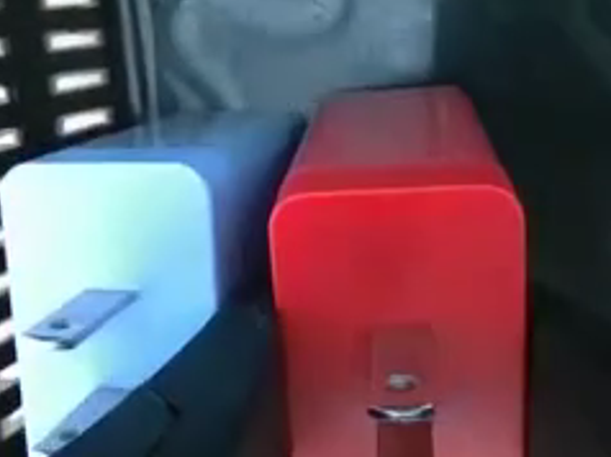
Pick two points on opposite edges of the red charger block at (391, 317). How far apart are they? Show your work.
Real size ≈ 2.7 cm
Edges: (281, 317), (524, 317)
Size in pixels = 524 - 281 = 243 px
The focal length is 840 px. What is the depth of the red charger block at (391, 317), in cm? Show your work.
Depth = focal length * real size / size in pixels = 840 * 2.7 / 243 = 9.3 cm
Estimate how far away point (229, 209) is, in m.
0.103
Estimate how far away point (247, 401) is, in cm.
7.2
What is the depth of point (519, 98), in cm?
14.6
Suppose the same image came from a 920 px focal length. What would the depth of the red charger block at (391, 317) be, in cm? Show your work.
Depth = focal length * real size / size in pixels = 920 * 2.7 / 243 = 10.2 cm
